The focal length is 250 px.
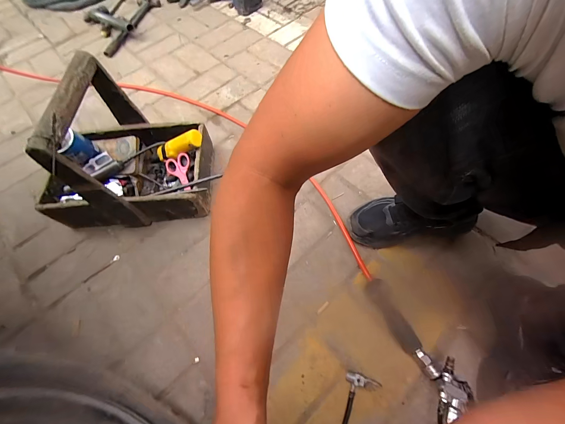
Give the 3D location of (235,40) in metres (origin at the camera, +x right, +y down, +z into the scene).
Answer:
(-0.176, -0.644, 0.951)

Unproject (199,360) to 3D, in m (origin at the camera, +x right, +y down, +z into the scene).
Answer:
(-0.158, 0.281, 0.481)

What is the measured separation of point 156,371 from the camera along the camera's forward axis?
47.4 cm

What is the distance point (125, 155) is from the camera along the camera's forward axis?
639 mm

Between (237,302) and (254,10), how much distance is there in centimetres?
121.5

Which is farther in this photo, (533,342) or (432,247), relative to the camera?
(432,247)

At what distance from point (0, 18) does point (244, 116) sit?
1.320 m

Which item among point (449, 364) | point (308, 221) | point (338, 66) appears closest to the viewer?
point (338, 66)

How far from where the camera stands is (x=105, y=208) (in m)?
0.547

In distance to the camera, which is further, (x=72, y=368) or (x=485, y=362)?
(x=485, y=362)

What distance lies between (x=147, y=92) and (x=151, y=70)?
12.9cm

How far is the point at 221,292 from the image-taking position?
214mm

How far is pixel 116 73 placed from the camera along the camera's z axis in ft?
2.923

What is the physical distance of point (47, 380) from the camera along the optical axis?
0.304m

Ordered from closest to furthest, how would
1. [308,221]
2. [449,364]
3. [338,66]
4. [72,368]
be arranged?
[338,66] < [72,368] < [449,364] < [308,221]

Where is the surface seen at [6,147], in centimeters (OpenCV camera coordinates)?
(-83.5, -19.6, 76.7)

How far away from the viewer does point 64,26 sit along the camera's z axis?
1.055 metres

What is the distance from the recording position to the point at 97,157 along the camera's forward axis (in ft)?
2.032

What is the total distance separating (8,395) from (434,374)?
0.576 metres

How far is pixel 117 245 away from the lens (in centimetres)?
59.9

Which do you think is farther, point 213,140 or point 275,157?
point 213,140

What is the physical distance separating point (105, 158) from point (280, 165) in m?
0.609

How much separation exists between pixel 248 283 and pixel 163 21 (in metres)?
1.271
